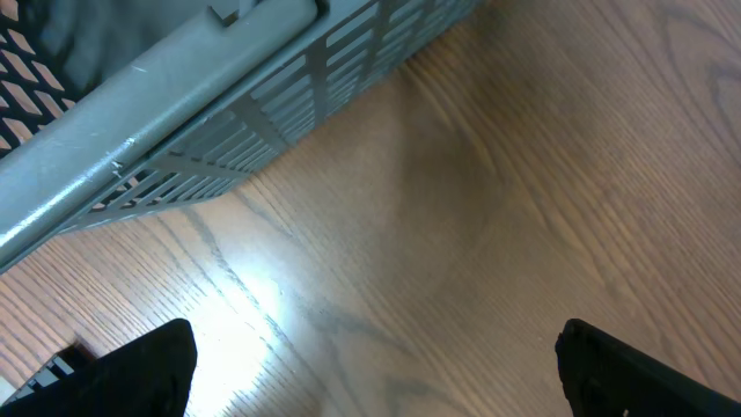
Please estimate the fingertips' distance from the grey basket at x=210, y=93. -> 7.0cm
